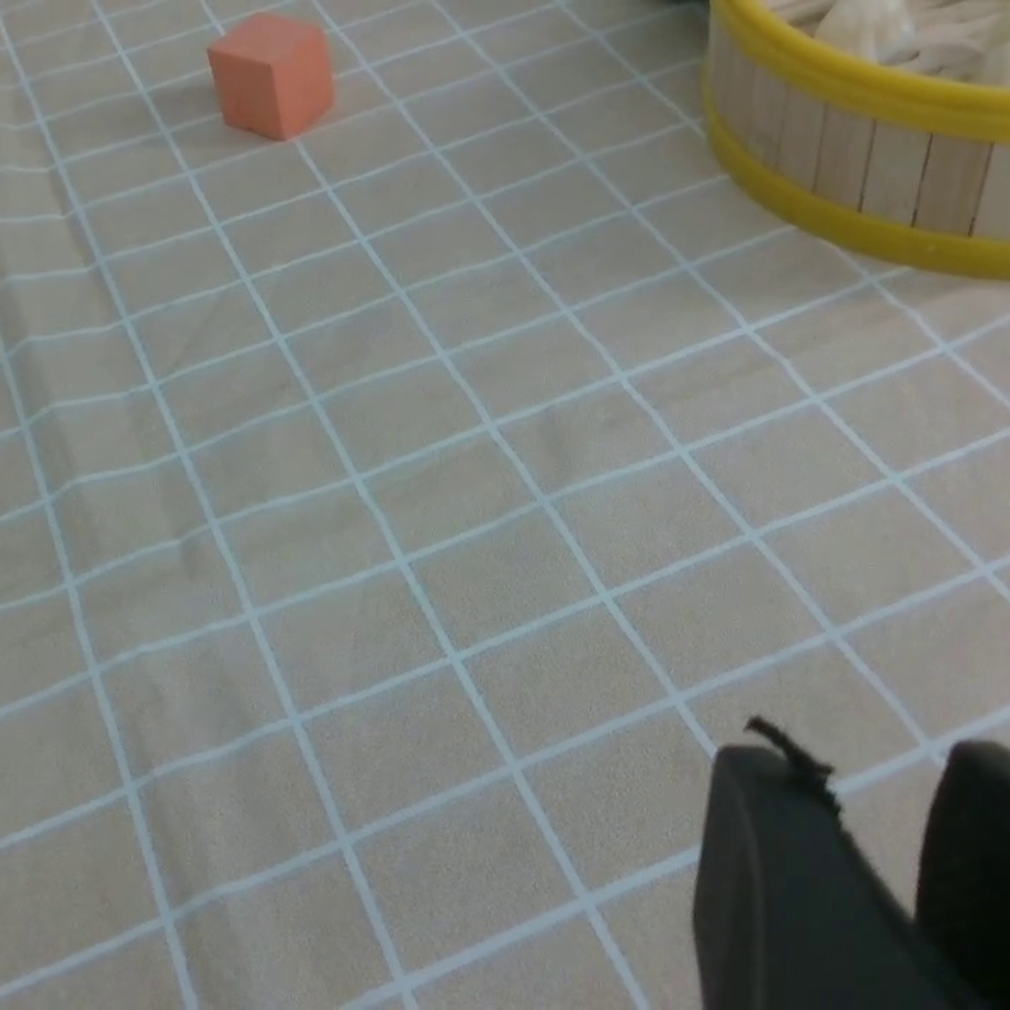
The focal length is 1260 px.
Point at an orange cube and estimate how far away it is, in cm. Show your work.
Position in the image: (270, 58)
Opposite edges: (214, 88), (330, 64)
Span in the image = √((330 - 214)² + (88 - 64)²) = 118 px
Actual span ≈ 5.1 cm
Depth = focal length × actual span / span in the image = 1260 × 5.1 / 118 = 54.5 cm
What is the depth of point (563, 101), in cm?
53.7
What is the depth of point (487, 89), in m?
0.55
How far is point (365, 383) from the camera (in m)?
0.44
